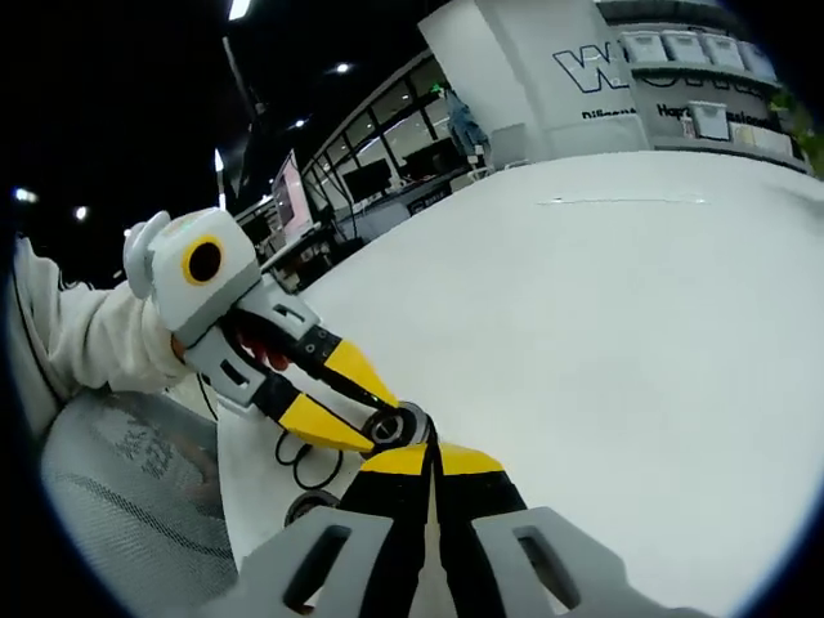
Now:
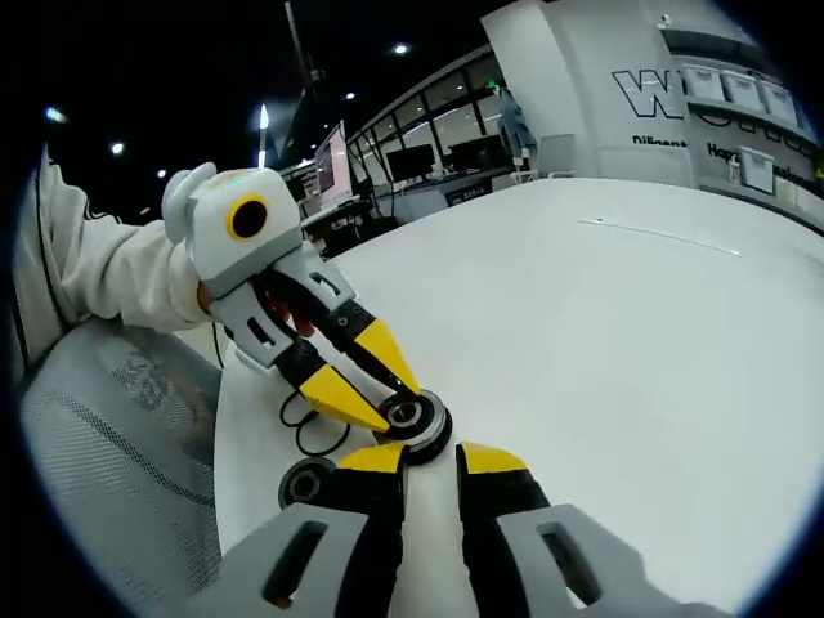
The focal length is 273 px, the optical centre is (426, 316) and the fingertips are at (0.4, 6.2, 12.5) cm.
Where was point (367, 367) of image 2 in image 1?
[343, 389]
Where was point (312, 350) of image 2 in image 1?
[285, 382]
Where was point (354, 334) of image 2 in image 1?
[323, 358]
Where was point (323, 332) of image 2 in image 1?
[297, 363]
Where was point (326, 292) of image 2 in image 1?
[291, 322]
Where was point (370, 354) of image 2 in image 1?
[341, 376]
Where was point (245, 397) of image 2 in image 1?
[240, 443]
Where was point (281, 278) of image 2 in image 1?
[247, 316]
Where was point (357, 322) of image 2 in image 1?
[324, 346]
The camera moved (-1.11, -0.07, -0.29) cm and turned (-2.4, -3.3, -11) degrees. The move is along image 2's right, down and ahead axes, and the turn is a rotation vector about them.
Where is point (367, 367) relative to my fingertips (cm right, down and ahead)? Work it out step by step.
Match in image 1: (343, 389)
Lens distortion: too large to triangulate
Estimated depth ≈ 15.3 cm
Right of the camera ≈ -3.4 cm
Down from the camera ≈ 3.0 cm
Offset = (right, down, depth) − fingertips = (-3.4, 3.0, 15.3) − (0.4, 6.2, 12.5) = (-3.8, -3.2, 2.8) cm
Would closing now pinch that exact spot? no
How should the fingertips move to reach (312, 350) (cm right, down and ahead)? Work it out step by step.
Match in image 1: (285, 382)
Lens distortion: too large to triangulate
Estimated depth ≈ 13.1 cm
Right of the camera ≈ -5.9 cm
Down from the camera ≈ 1.8 cm
Offset = (right, down, depth) − fingertips = (-5.9, 1.8, 13.1) − (0.4, 6.2, 12.5) = (-6.3, -4.4, 0.6) cm
Would closing now pinch that exact spot? no
